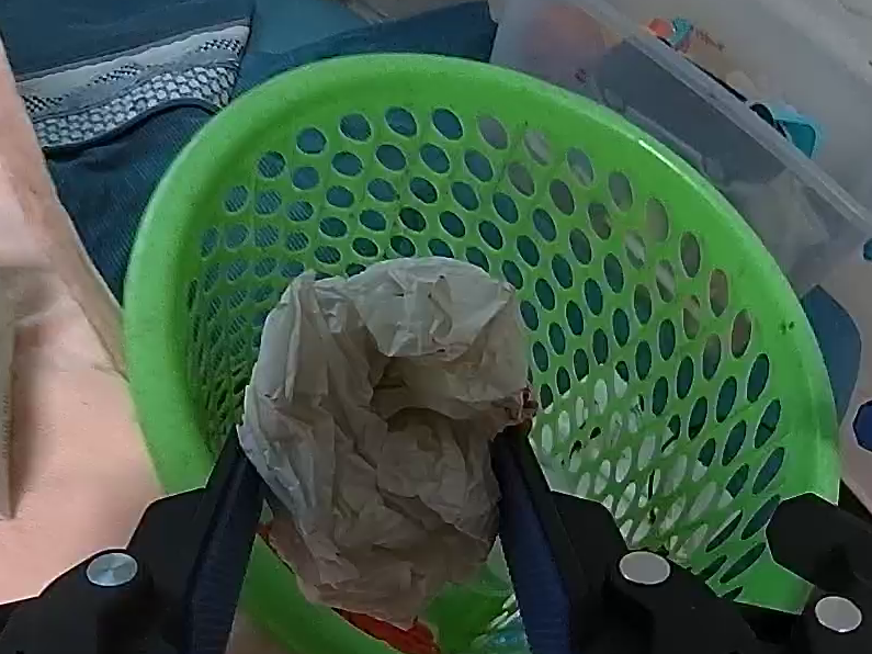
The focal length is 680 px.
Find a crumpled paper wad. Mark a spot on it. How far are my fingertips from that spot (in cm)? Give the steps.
Where the fingertips would meet: pixel (370, 450), depth ≈ 13.1 cm
Crumpled paper wad: pixel (392, 416), depth ≈ 10.3 cm
Forward = object depth − fingertip depth = 10.3 − 13.1 = -2.8 cm
Right of the fingertips ≈ 0.3 cm
Down from the fingertips ≈ -1.3 cm
Distance = √(forward² + right² + down²) = √((-2.8)² + 0.3² + (-1.3)²) = 3.1 cm
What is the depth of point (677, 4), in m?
0.73
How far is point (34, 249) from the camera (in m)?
0.20
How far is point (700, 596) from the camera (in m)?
0.07
